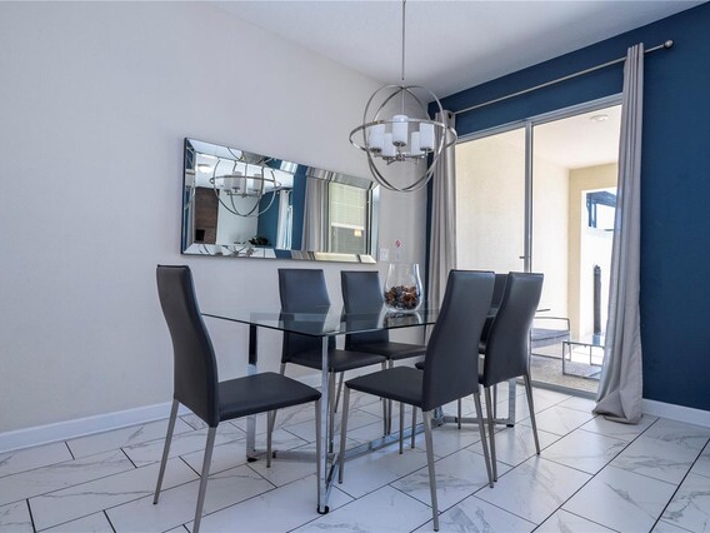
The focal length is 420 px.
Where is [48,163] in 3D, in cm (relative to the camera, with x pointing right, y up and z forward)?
(-164, 55, 227)

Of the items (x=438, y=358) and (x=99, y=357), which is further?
(x=99, y=357)

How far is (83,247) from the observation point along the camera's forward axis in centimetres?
238

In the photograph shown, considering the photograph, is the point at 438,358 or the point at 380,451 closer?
the point at 438,358

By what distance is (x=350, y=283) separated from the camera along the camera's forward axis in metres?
2.82

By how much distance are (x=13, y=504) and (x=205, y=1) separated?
9.72ft

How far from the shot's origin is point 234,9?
2.90m

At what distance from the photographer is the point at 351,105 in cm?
375

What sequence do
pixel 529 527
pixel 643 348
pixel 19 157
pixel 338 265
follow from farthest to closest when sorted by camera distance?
pixel 338 265, pixel 643 348, pixel 19 157, pixel 529 527

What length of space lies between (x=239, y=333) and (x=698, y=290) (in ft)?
10.2

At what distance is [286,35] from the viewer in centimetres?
322

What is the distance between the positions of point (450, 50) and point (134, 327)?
3083 mm

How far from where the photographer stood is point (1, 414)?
7.07 feet

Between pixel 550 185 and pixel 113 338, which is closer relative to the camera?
pixel 113 338

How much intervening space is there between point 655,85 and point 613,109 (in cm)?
34

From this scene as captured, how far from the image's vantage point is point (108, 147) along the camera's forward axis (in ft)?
8.09

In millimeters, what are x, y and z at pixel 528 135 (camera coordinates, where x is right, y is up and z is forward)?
(1545, 1164, 3673)

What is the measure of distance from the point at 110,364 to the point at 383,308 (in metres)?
1.65

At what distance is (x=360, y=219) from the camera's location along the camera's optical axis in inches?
151

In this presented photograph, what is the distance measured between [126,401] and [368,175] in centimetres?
262

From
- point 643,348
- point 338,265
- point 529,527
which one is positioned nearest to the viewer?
point 529,527

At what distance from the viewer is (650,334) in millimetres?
2877

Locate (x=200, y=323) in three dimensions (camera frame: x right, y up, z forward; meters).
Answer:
(-0.53, -0.19, 1.44)
